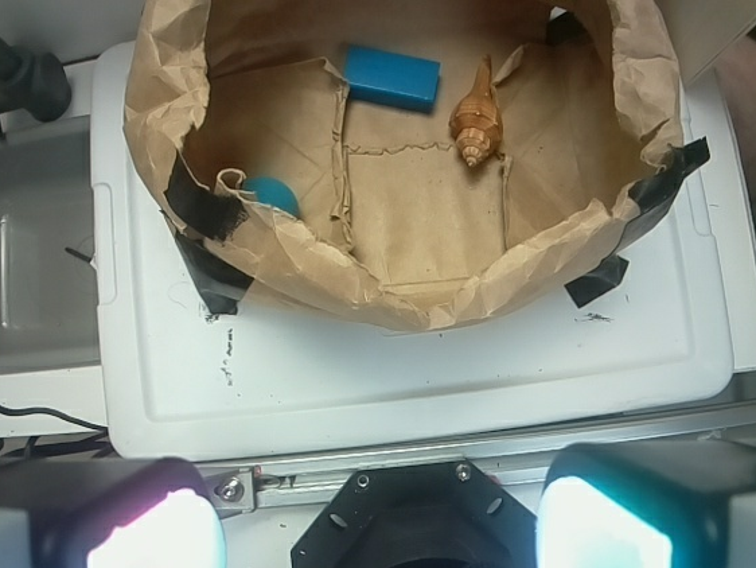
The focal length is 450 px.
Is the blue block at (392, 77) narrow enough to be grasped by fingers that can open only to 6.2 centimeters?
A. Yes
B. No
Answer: A
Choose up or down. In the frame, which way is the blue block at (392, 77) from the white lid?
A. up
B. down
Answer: A
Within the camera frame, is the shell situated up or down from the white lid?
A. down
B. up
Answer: B
